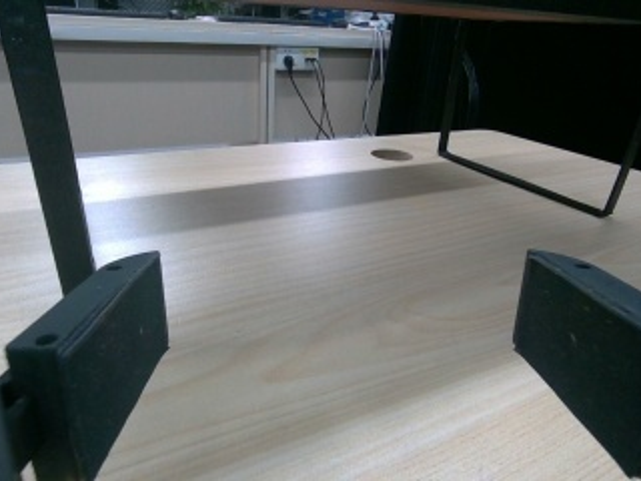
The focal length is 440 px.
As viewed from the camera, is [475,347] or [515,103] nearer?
[475,347]

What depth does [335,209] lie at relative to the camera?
1.364ft

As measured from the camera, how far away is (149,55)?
4.240 feet

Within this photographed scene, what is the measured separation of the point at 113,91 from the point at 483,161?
1.14 m

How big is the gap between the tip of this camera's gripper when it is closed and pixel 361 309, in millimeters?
160

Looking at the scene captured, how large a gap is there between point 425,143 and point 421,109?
0.84 m

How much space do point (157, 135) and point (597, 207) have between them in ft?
4.22

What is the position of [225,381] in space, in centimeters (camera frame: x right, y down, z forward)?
(-4.5, 6.7, 20.6)

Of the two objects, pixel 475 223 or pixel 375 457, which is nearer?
pixel 375 457

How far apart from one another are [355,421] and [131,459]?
0.09 meters

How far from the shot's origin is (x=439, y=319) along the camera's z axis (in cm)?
26.6

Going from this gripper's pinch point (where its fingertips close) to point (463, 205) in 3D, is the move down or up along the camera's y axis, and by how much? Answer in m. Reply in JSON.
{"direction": "up", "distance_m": 0.044}

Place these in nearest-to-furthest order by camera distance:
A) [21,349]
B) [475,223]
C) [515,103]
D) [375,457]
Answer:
1. [21,349]
2. [375,457]
3. [475,223]
4. [515,103]

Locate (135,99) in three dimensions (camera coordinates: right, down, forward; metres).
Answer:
(-0.575, -0.438, 1.328)

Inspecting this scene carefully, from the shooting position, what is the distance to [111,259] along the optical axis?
29.9 cm

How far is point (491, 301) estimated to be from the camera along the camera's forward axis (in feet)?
0.95

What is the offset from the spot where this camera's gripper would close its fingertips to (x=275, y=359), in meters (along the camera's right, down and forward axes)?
(-0.029, 0.053, 0.108)

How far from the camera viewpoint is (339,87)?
1.64 m

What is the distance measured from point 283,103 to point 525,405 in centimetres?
148.7

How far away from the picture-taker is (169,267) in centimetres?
29.6

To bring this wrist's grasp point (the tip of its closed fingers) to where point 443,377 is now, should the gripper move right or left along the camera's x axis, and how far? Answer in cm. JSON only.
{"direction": "right", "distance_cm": 5.6}

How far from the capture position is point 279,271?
0.30 meters

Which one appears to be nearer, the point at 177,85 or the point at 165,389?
the point at 165,389

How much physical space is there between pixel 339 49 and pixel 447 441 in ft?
5.21

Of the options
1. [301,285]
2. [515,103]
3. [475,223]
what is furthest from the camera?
[515,103]

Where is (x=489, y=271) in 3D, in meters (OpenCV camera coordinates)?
(0.126, 0.023, 0.328)

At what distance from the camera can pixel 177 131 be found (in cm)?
143.0
